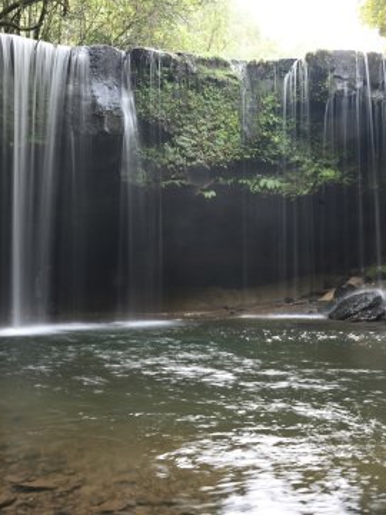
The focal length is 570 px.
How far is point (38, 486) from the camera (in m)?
2.920
